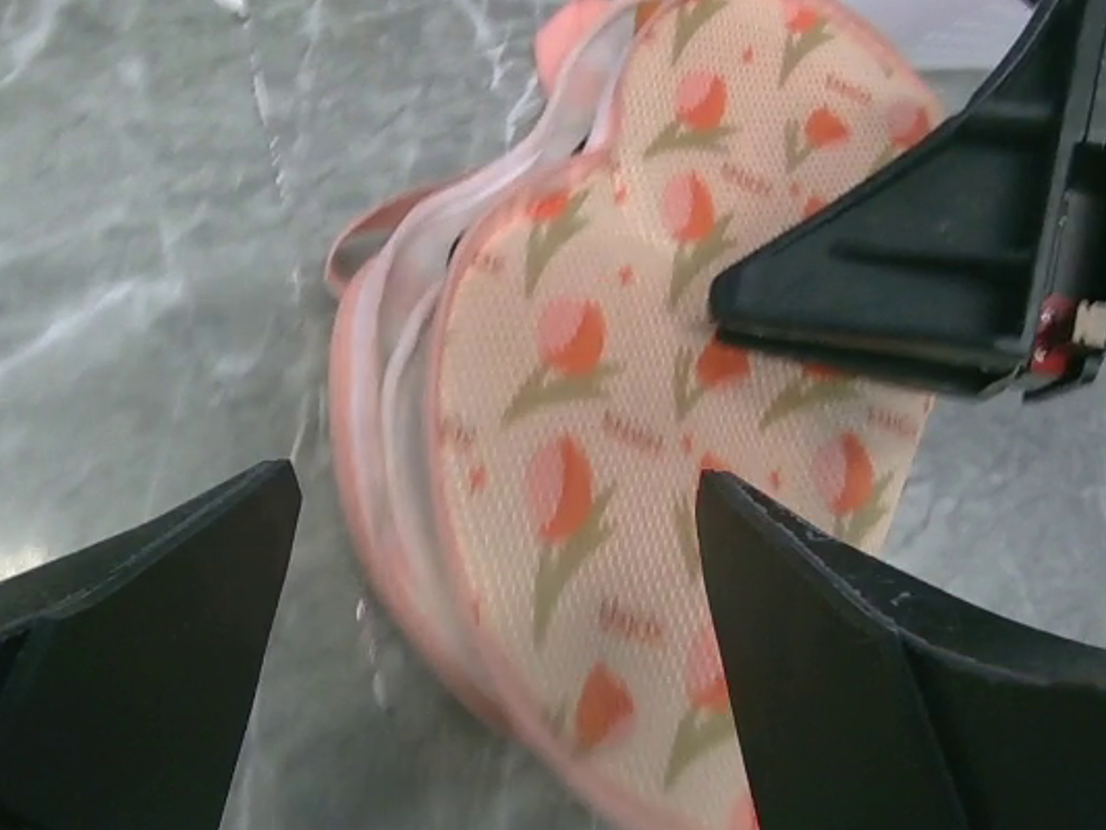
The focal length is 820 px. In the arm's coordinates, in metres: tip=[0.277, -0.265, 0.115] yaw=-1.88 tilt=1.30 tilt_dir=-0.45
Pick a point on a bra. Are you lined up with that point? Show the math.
Bra: pixel (536, 382)
Going straight down, the gripper lands at: (393, 542)
Error right in the picture ≈ 0.032 m
Error up in the picture ≈ 0.044 m
Picture right, in the arm's axes = (cos(yaw), sin(yaw)) = (cos(-1.88), sin(-1.88)) = (-0.304, -0.953)
Picture up, in the arm's axes = (-sin(yaw), cos(yaw)) = (0.953, -0.304)
Move = error right × picture right + error up × picture up = 0.032 × (-0.304, -0.953) + 0.044 × (0.953, -0.304) = (0.032, -0.044) m
Goal = tip + move = (0.277, -0.265) + (0.032, -0.044) = (0.309, -0.309) m
Length of the move = √(0.032² + (-0.044)²) = 0.054 m
Lined up (within 0.02 m)? 0.054 ≥ 0.02, so no
